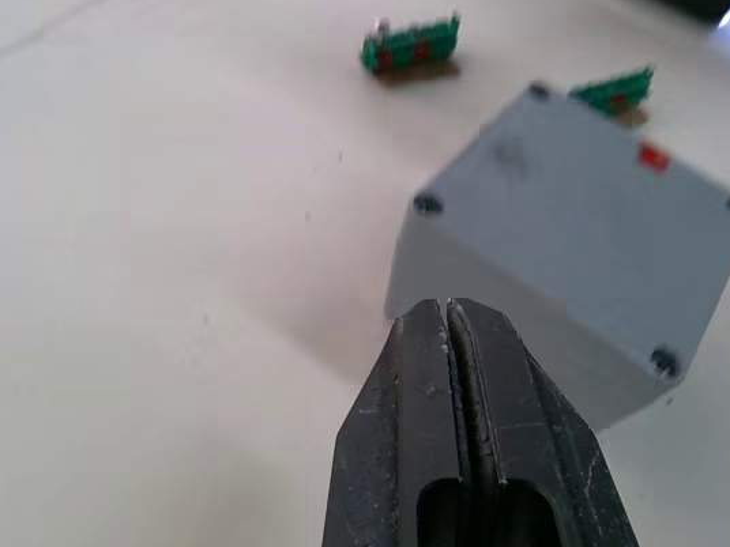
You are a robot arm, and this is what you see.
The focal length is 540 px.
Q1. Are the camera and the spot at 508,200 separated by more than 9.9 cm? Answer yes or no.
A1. Yes

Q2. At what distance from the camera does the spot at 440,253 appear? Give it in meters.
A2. About 0.134 m from the camera.

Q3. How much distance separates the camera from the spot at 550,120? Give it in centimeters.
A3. Approximately 15.6 cm.

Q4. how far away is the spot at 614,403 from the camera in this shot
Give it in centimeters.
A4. 12.9 cm or so.

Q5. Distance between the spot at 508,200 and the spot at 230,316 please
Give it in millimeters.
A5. It's about 93 mm.

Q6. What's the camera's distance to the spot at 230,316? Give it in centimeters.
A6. Depth: 17.2 cm.

